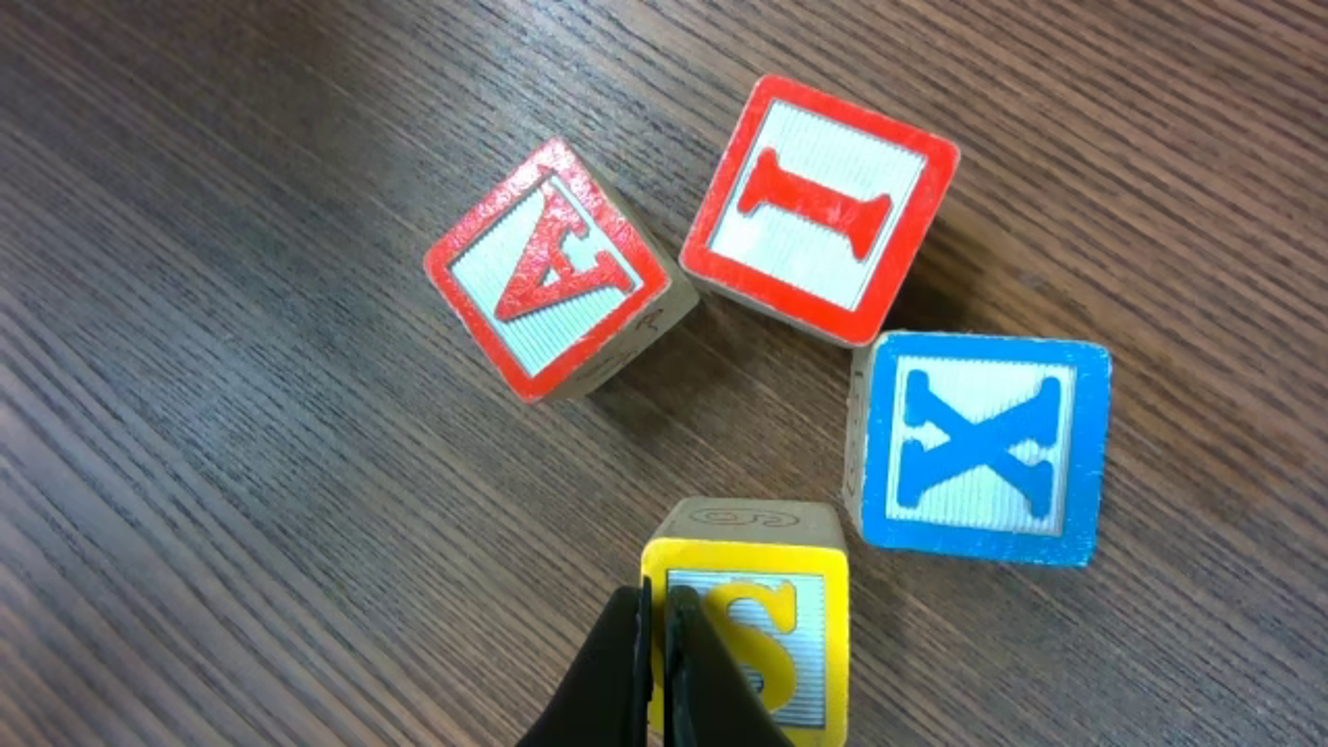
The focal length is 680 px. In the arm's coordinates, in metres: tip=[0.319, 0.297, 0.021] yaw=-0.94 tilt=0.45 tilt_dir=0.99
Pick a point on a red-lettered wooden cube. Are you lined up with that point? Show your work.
Red-lettered wooden cube: pixel (555, 279)
Spot straight below the gripper: (687, 551)
Gap right in the image ≈ -0.017 m
Gap up in the image ≈ 0.048 m
Image right, in the arm's axes = (cos(yaw), sin(yaw)) = (cos(-0.94), sin(-0.94)) = (0.590, -0.808)
Image up, in the arm's axes = (-sin(yaw), cos(yaw)) = (0.808, 0.590)
Move = gap right * image right + gap up * image up = -0.017 * (0.590, -0.808) + 0.048 * (0.808, 0.590) = (0.029, 0.042) m
Goal = tip + move = (0.319, 0.297) + (0.029, 0.042) = (0.348, 0.339) m
Distance to move = sqrt(0.029^2 + 0.042^2) = 0.051 m
Lined up (within 0.02 m)? 0.051 >= 0.02, so no
